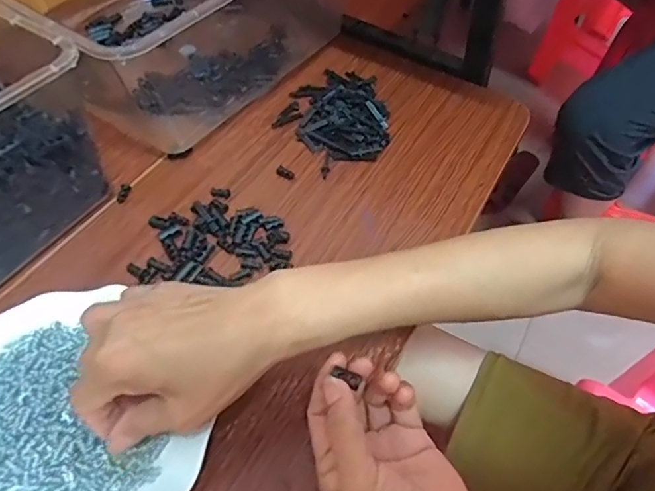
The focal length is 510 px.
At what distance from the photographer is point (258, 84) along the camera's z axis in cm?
54.4

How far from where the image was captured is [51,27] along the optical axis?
38.6cm

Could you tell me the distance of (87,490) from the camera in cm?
35.0

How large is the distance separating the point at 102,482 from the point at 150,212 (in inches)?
8.13

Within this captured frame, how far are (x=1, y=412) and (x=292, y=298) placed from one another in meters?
0.202

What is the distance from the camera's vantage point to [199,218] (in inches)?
18.21

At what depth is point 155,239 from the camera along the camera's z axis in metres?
0.454

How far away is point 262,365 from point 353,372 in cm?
5.6

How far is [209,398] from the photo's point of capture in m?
0.308

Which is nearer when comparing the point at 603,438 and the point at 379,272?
the point at 379,272

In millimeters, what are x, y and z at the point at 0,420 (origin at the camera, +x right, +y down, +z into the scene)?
(-195, 104, 373)

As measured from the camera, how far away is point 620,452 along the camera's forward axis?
0.414 metres

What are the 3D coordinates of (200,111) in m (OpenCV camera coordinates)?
(-0.122, -0.134, 0.524)

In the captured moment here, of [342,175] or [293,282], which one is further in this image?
[342,175]

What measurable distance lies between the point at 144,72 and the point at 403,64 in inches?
10.81

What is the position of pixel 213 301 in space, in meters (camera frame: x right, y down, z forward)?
(-0.062, 0.030, 0.314)

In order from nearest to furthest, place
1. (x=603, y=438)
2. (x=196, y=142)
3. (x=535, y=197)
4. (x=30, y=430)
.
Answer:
(x=30, y=430) < (x=603, y=438) < (x=196, y=142) < (x=535, y=197)

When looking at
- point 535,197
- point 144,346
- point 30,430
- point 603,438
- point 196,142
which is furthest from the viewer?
point 535,197

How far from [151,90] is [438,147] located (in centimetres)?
29.0

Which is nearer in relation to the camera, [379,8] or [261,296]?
[261,296]

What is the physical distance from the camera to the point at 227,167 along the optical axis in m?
0.499

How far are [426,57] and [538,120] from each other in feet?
2.403

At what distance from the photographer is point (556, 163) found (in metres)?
0.665
